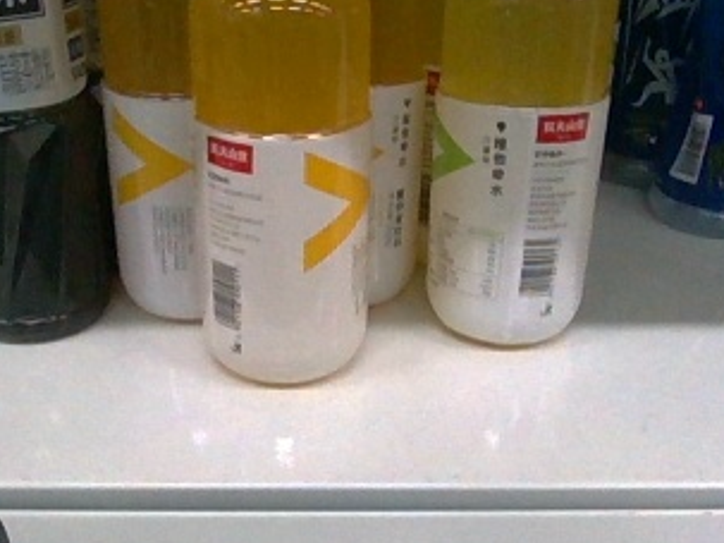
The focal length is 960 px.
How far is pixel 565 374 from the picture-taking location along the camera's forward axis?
0.386m

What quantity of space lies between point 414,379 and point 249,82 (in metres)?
0.135

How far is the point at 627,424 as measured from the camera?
35.7cm

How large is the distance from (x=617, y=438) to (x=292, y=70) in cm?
17.5

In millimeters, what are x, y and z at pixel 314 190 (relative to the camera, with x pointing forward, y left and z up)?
(331, 17, 27)

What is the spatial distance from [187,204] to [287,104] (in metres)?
0.082

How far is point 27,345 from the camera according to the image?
39.3 centimetres

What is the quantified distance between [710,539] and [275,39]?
0.730ft

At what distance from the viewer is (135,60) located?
0.364 meters

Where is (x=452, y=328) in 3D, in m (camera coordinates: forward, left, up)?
(0.414, -0.039, -0.026)

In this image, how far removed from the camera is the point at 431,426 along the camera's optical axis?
0.352 meters

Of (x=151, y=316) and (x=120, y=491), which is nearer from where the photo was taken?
(x=120, y=491)

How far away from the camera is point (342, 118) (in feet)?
1.081

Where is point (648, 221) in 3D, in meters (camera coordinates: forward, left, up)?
(0.531, -0.156, 0.026)

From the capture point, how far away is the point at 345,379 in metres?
0.377

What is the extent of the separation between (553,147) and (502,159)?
0.061 feet

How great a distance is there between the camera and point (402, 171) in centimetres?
39.2

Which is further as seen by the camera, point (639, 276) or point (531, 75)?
point (639, 276)

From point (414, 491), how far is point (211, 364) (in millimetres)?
107

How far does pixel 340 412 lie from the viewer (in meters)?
0.357

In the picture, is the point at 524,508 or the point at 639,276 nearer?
the point at 524,508
